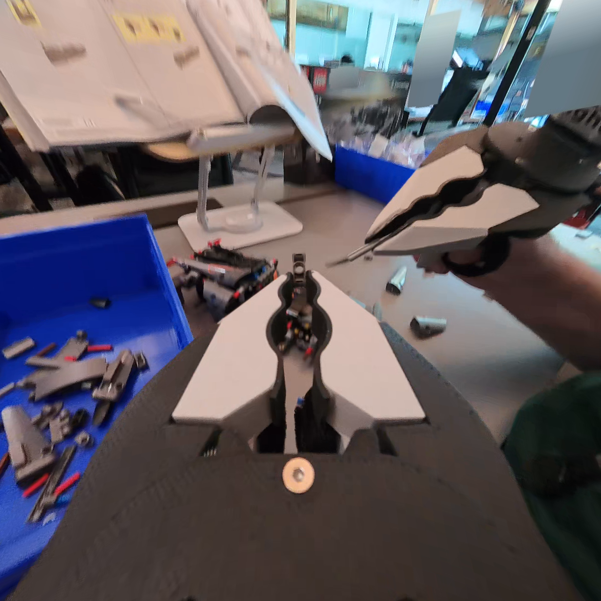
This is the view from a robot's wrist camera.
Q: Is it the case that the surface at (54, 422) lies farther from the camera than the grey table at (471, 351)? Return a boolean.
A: False
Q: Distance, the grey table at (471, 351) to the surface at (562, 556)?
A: 0.199m.
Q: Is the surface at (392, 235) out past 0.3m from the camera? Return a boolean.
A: False
